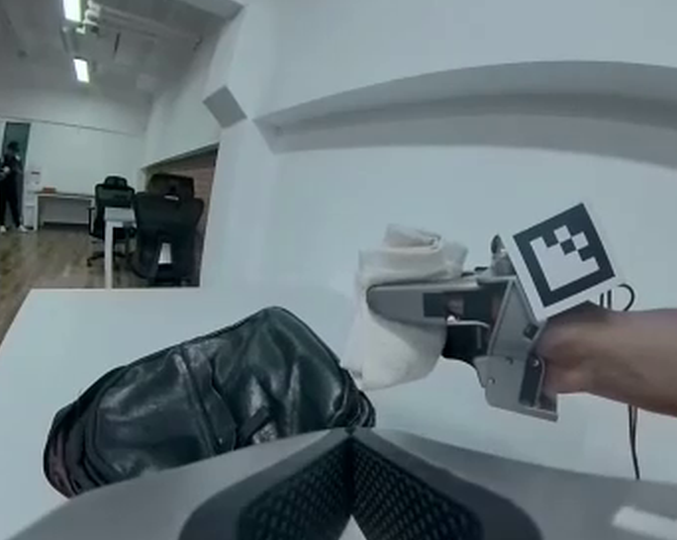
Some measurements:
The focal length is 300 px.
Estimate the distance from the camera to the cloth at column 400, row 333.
25.3 cm.
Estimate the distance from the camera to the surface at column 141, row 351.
46.2 cm.
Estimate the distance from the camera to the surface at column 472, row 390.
55.2 cm.
